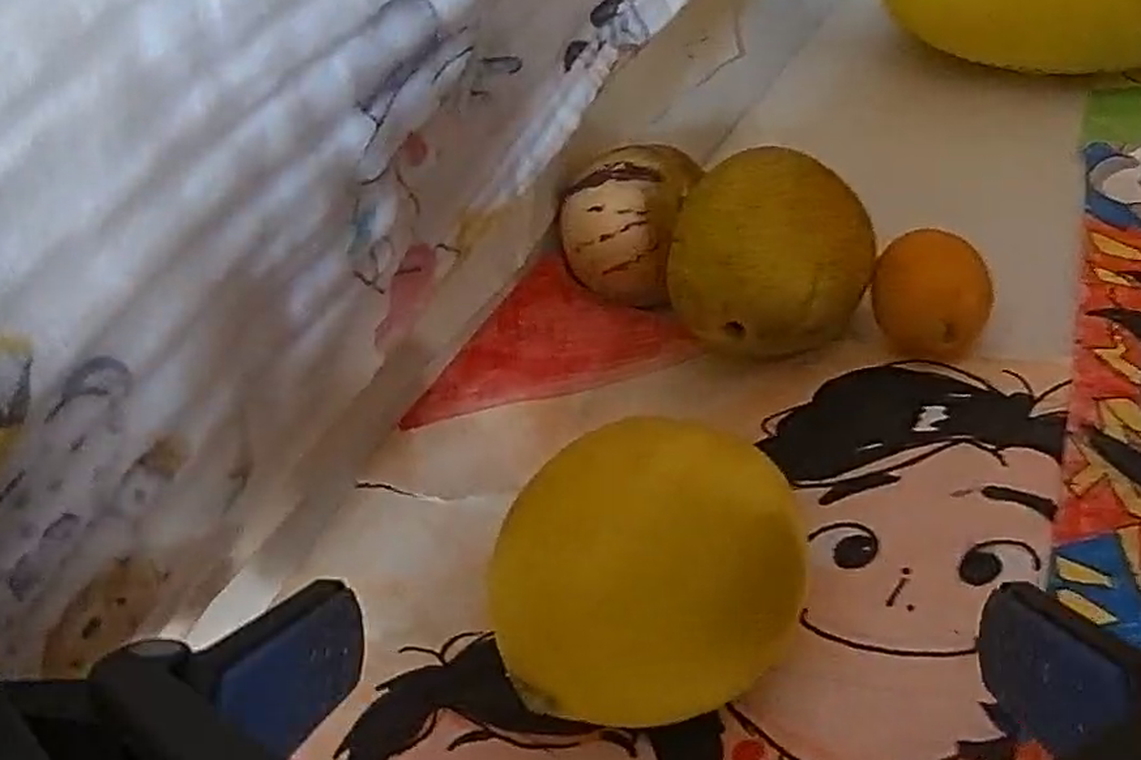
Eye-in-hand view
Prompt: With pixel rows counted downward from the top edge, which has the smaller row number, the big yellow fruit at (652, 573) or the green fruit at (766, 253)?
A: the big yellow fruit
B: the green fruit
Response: B: the green fruit

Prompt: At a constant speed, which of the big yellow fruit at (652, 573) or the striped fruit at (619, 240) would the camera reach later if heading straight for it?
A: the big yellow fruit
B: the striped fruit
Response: B: the striped fruit

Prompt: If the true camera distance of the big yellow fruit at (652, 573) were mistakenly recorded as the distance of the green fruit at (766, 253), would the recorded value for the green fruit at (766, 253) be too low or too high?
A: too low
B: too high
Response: A: too low

